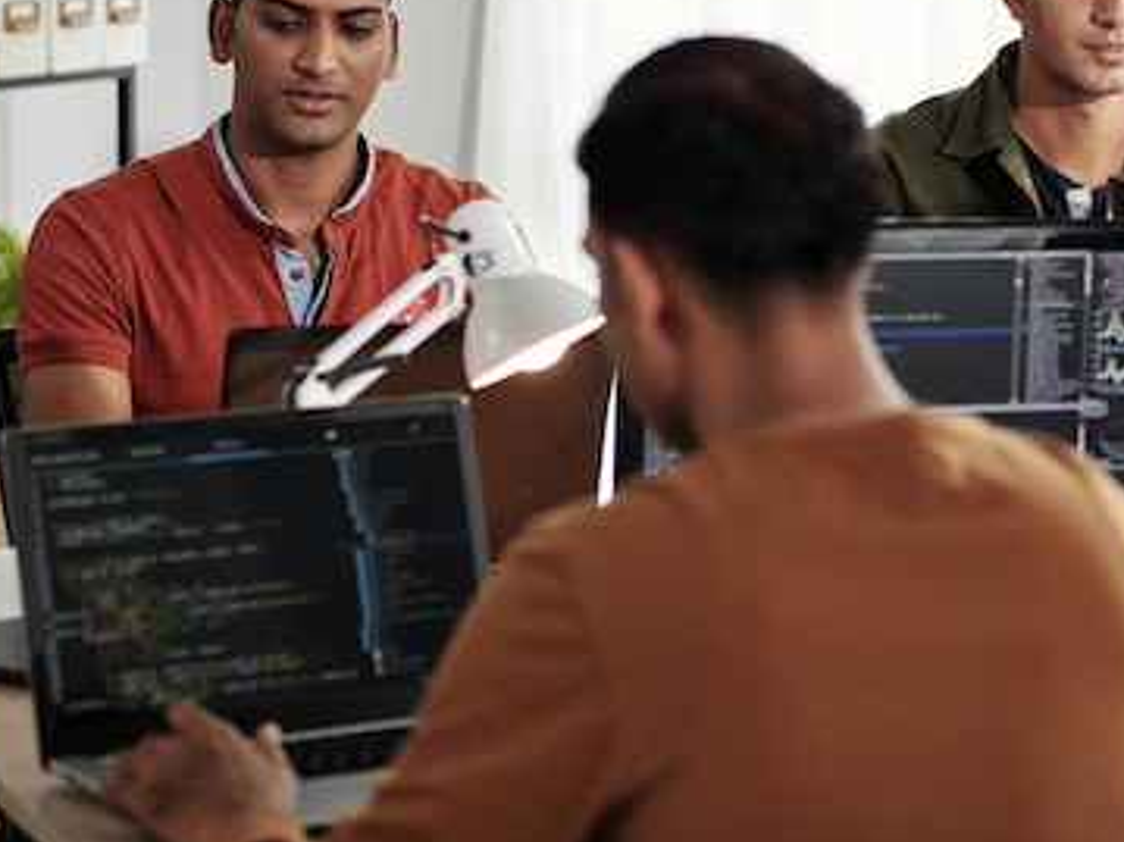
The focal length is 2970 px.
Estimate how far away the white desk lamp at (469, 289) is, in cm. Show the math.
Endpoints: (294, 409), (501, 202)
Physical size ≈ 23.0 cm
Apparent size = √((501 − 294)² + (409 − 202)²) = 293 px
Depth = focal length × physical size / apparent size = 2970 × 23.0 / 293 = 233.1 cm
